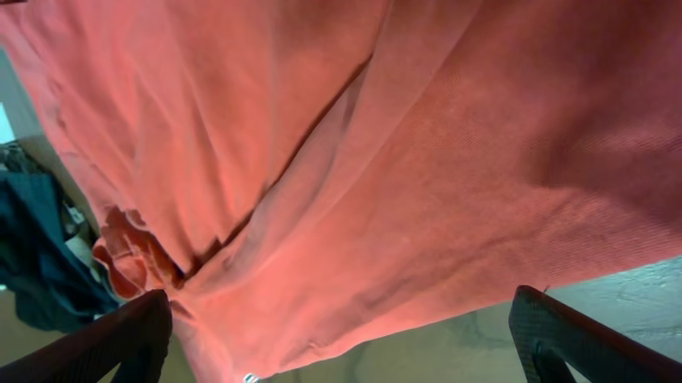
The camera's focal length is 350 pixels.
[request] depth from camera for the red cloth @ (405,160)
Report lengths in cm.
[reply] Approximately 14.2 centimeters.
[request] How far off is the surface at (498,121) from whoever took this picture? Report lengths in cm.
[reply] It's about 11.4 centimeters away.
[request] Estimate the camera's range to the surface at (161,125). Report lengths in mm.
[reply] Close to 239 millimeters.
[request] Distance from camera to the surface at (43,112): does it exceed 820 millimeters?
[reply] No.
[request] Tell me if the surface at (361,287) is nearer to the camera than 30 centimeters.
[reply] Yes.
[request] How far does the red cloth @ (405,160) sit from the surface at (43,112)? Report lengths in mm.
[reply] Approximately 442 millimeters.
